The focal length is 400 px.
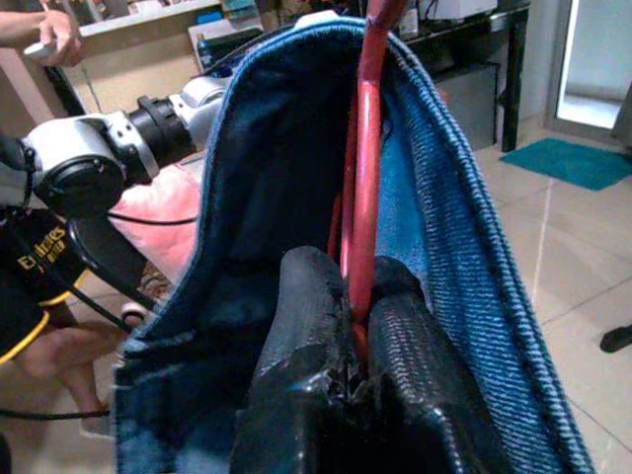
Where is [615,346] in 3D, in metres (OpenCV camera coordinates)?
(0.708, 0.264, 0.923)

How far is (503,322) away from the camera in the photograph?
0.077 meters

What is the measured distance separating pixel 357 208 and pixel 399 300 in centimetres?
1.9

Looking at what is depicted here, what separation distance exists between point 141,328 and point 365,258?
0.447 ft

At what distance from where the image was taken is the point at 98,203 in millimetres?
327

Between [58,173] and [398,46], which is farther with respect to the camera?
[58,173]

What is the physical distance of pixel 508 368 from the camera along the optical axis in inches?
2.97

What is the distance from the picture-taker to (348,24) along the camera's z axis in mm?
95

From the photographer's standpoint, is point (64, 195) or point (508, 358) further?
point (64, 195)

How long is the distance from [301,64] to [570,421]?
101 mm

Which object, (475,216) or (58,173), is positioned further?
(58,173)

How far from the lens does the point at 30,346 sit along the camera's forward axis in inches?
34.27

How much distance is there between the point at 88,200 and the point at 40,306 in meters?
0.735

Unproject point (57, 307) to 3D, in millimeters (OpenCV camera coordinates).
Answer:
(-599, 172, 915)

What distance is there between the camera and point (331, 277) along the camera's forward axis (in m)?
0.078

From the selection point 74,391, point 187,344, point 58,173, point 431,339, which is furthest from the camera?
point 74,391

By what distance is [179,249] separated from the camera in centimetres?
84.7

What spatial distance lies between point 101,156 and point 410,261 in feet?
0.942

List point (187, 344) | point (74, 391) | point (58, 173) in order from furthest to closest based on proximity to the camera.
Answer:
point (74, 391) → point (58, 173) → point (187, 344)

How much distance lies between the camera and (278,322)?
6.9 centimetres

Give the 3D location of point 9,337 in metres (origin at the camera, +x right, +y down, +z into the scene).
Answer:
(-0.645, 0.218, 0.830)

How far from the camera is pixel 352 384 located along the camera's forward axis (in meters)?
0.063

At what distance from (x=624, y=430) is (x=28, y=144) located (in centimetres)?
113.5
